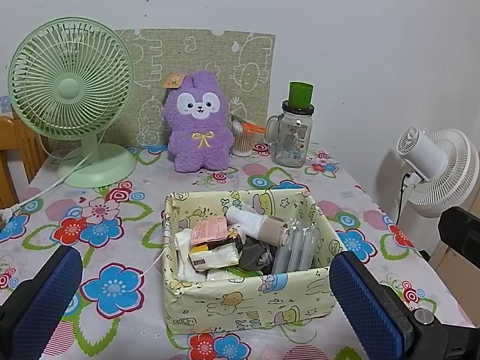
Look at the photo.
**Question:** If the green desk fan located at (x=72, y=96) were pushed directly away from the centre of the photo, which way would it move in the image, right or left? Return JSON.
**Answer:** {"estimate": "left"}

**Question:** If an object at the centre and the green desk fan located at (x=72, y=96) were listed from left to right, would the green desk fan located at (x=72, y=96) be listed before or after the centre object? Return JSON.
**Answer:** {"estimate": "before"}

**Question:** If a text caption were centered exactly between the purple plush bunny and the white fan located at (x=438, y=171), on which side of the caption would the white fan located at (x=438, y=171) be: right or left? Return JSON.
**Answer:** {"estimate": "right"}

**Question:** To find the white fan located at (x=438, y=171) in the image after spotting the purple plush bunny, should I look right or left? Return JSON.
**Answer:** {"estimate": "right"}

